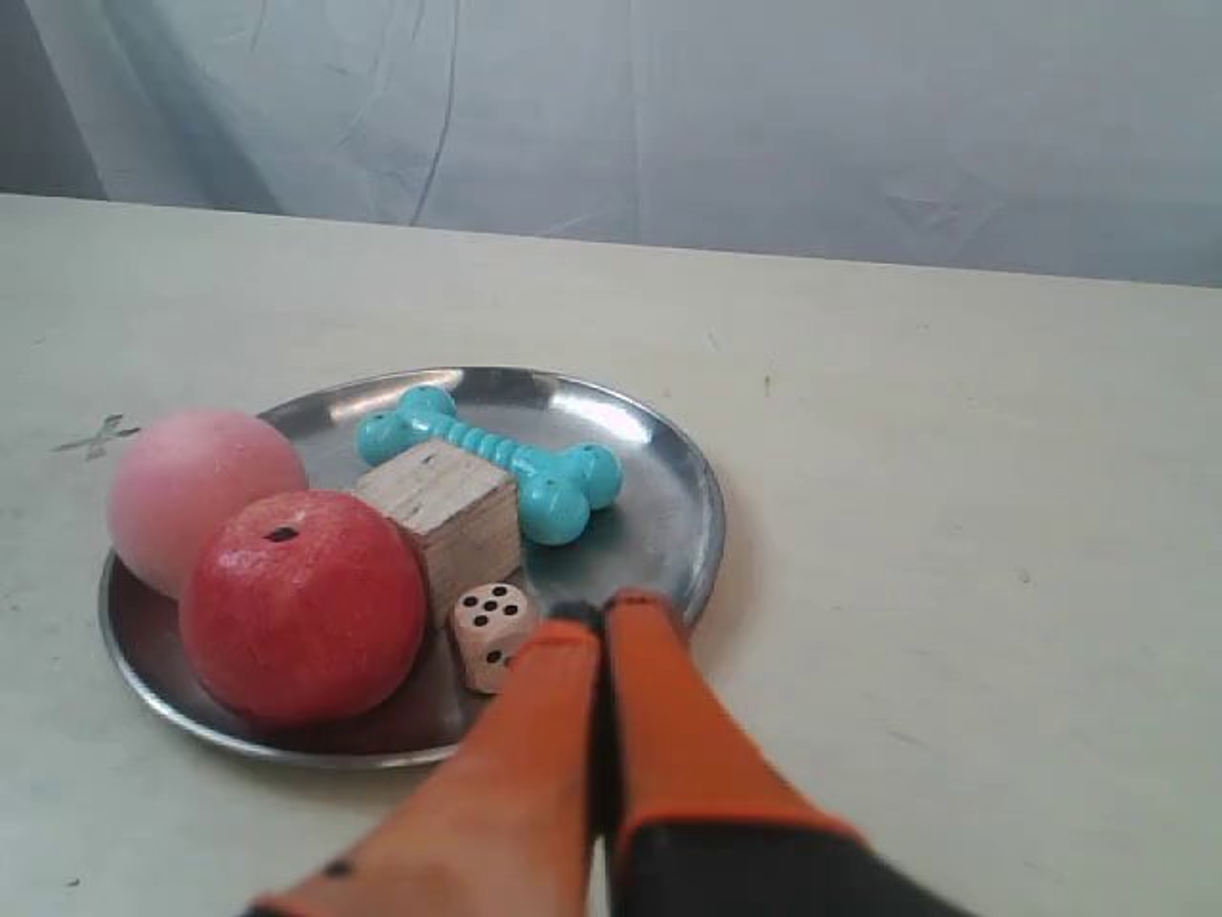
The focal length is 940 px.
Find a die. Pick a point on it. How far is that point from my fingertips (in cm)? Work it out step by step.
Where the fingertips would meet: pixel (604, 671), depth ≈ 12.0 cm
Die: pixel (493, 619), depth ≈ 33.8 cm
Ahead = object depth − fingertip depth = 33.8 − 12.0 = 21.8 cm
Right of the fingertips ≈ -4.1 cm
Down from the fingertips ≈ 3.9 cm
Straight-line distance = √(ahead² + right² + down²) = √(21.8² + (-4.1)² + 3.9²) = 22.5 cm
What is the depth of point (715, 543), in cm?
40.8
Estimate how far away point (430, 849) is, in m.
0.066
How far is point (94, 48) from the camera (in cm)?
91.8
